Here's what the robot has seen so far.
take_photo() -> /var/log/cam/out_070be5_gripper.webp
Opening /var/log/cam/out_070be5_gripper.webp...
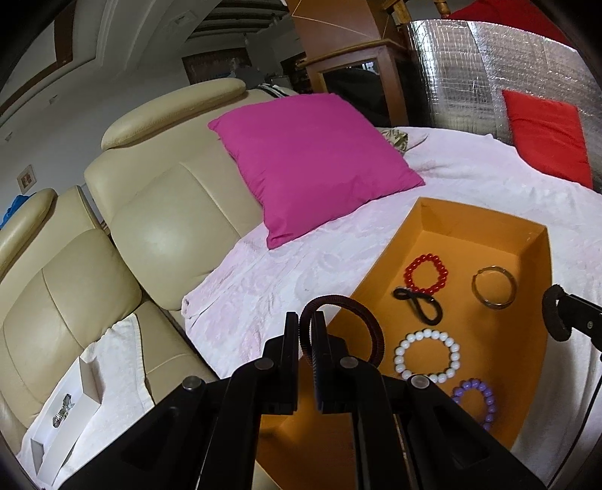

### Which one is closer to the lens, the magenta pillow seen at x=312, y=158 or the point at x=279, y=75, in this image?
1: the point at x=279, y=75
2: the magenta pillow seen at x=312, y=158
2

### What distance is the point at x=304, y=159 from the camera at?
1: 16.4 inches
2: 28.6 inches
1

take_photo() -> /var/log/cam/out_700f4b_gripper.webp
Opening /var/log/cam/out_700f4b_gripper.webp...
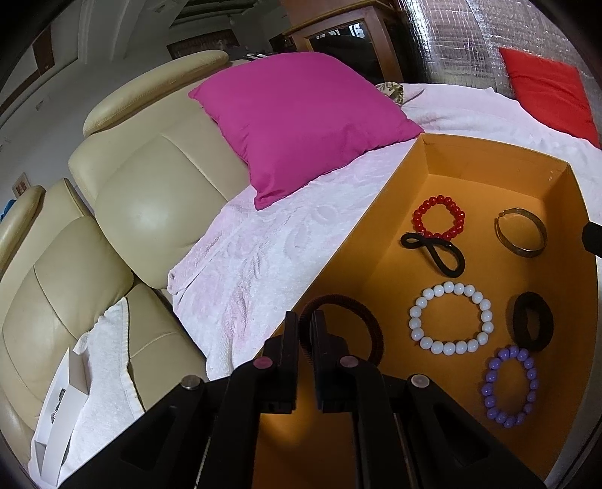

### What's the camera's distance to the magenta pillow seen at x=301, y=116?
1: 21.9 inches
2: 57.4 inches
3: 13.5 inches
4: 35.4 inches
3

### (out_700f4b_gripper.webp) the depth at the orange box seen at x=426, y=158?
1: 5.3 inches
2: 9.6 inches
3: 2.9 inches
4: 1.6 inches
2

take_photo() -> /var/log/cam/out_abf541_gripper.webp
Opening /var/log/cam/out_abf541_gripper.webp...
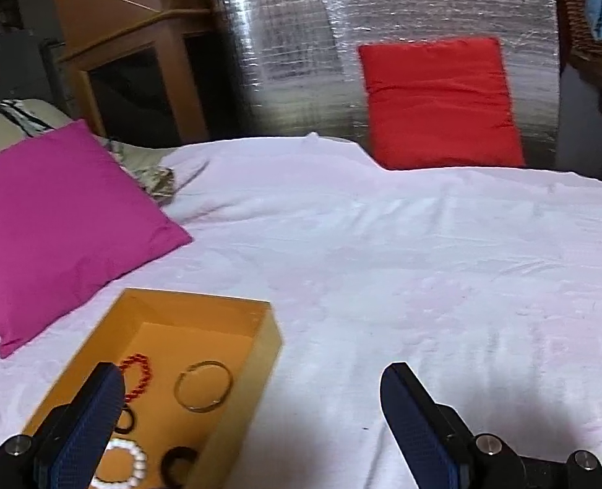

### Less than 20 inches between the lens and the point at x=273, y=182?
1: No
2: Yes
1

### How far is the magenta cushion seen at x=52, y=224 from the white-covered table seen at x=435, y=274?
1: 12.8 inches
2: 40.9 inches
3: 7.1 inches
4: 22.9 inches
4

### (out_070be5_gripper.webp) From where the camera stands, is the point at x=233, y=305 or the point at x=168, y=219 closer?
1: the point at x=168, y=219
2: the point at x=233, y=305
2

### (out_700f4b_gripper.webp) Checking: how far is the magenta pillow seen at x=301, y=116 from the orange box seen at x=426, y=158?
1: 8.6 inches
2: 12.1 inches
1

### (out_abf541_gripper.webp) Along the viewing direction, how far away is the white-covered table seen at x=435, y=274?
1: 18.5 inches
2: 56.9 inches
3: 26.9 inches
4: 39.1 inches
1

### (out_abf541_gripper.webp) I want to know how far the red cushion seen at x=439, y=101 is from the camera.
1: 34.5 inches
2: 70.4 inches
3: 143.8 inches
1

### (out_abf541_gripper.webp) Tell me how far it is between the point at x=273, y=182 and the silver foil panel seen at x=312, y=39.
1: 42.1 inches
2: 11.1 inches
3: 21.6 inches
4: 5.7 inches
3

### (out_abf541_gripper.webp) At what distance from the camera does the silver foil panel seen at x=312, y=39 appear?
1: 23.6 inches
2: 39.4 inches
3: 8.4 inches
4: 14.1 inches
2

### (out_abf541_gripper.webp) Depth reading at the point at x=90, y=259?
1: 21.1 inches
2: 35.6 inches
1

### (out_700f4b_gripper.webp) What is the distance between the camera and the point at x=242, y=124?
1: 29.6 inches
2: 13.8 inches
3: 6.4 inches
2

